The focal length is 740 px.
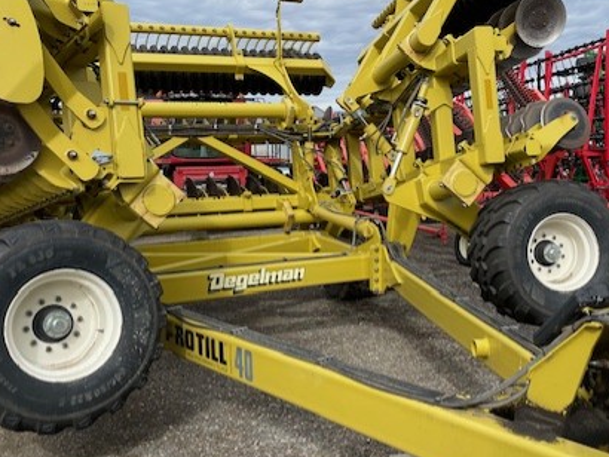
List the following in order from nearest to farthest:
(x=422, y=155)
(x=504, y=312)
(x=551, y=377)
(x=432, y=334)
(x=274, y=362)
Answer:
(x=551, y=377) < (x=274, y=362) < (x=504, y=312) < (x=432, y=334) < (x=422, y=155)

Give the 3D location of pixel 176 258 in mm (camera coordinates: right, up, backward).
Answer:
(-817, -195, -4777)

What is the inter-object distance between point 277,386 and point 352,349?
206 cm

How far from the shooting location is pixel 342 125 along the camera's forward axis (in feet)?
19.9

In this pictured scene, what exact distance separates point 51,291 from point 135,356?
1.50ft

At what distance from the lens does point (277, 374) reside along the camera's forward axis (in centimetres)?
289

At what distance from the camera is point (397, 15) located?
5710 millimetres

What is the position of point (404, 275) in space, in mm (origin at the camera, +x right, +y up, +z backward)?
(579, -270, -4214)

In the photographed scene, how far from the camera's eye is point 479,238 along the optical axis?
4279mm

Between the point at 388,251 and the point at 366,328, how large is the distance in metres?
1.13

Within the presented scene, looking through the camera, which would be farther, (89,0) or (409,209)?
(409,209)

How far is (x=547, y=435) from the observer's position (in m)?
2.00

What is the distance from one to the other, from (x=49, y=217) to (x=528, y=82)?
33.0ft

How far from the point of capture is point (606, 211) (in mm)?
4411

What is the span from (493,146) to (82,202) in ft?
7.76

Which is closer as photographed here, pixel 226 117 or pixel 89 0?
pixel 89 0

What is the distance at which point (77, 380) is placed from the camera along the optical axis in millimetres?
3022

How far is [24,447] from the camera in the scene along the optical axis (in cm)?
344

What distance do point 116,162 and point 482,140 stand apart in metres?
2.12

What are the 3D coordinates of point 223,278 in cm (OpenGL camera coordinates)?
(-44, -27, -406)

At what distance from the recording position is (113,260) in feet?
10.4

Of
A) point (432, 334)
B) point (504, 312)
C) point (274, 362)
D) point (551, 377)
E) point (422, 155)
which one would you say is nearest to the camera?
point (551, 377)

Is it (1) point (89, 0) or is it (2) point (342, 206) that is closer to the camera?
(1) point (89, 0)
